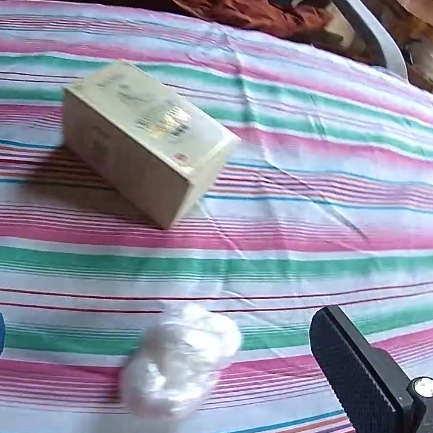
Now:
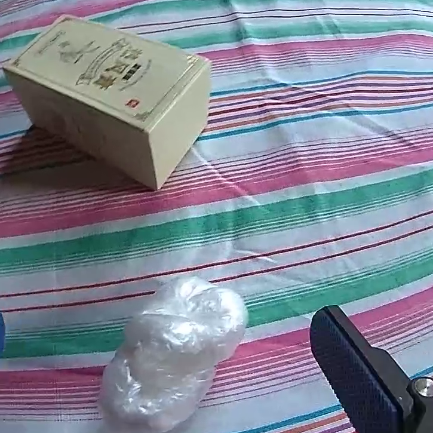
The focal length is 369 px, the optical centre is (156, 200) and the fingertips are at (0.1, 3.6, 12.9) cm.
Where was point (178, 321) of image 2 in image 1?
[198, 332]
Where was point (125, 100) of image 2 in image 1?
[174, 152]
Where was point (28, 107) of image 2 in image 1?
[68, 128]
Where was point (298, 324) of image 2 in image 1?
[267, 354]
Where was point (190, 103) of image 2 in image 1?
[218, 167]
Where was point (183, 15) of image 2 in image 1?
[203, 85]
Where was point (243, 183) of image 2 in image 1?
[235, 239]
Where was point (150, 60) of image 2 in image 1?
[195, 124]
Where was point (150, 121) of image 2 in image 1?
[194, 175]
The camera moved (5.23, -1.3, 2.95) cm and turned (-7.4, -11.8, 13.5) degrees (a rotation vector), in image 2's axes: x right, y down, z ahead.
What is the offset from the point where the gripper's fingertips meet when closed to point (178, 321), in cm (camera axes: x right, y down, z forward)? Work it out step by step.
Match in image 1: (198, 332)
Lens distortion: small
With the camera's turn undone = (198, 332) rotated by (7.4, 11.8, -13.5) degrees = (300, 264)
Disparity in x = 300 − 178 = 122 px
Pixels from centre = 300 − 156 = 144 px
Depth = (focal length × move right − pixels from centre × move ahead) / disparity = (369 × 5.23 − 144 × 2.95) / 122 = (1929.87 − 424.8) / 122 = 1505.07 / 122 = 12.3 cm
Right of the camera ≈ 0.8 cm
Down from the camera ≈ 4.2 cm
From the fingertips = (right, down, depth) − fingertips = (0.8, 4.2, 12.3) − (0.1, 3.6, 12.9) = (0.7, 0.6, -0.6) cm
Between the fingers? yes
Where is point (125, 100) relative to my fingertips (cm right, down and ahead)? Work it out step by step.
Match in image 1: (174, 152)
Lens distortion: small
With the camera's turn undone = (174, 152) rotated by (7.4, 11.8, -13.5) degrees = (235, 88)
Disparity in x = 235 − 125 = 110 px
Pixels from centre = 235 − 156 = 79 px
Depth = (focal length × move right − pixels from centre × move ahead) / disparity = (369 × 5.23 − 79 × 2.95) / 110 = (1929.87 − 233.05) / 110 = 1696.82 / 110 = 15.4 cm
Right of the camera = (x − centre x) × depth / focal length = (125 − 156) × 15.4 / 369 = -1.3 cm
Down from the camera = (y − centre y) × depth / focal length = (100 − 200) × 15.4 / 369 = -4.2 cm
From the fingertips = (right, down, depth) − fingertips = (-1.3, -4.2, 15.4) − (0.1, 3.6, 12.9) = (-1.4, -7.8, 2.5) cm
Between the fingers? no
